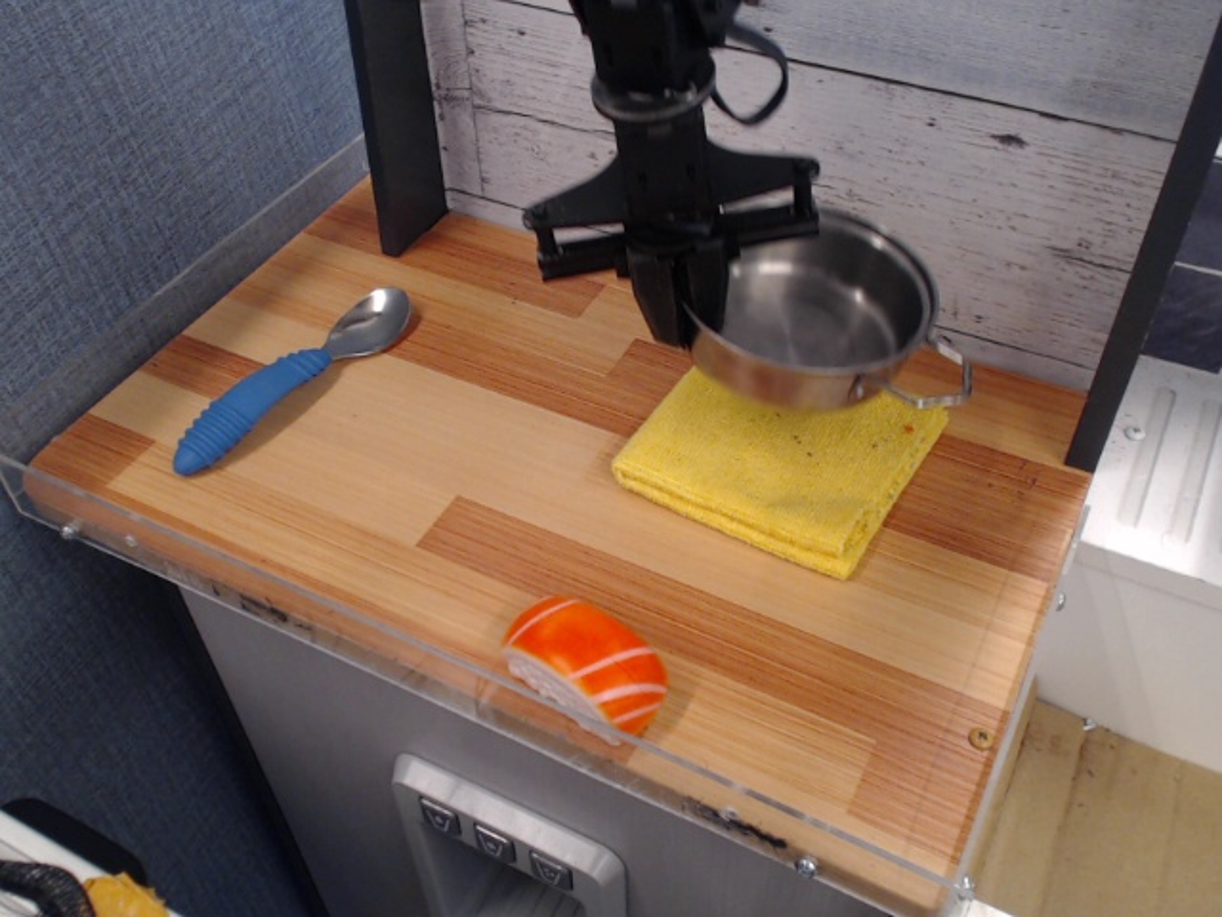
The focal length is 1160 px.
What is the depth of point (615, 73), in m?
0.361
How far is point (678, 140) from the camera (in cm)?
37.6
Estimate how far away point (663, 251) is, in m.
0.418
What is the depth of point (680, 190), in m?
0.391
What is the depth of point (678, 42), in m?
0.348
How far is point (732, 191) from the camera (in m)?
0.397
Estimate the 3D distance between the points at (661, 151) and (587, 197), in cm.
4.0
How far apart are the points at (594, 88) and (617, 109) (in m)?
0.015
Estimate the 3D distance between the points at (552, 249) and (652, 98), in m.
0.075
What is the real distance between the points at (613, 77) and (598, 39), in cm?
1.3
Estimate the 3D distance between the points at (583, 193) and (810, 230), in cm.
8.2
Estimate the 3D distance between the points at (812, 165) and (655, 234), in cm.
6.0
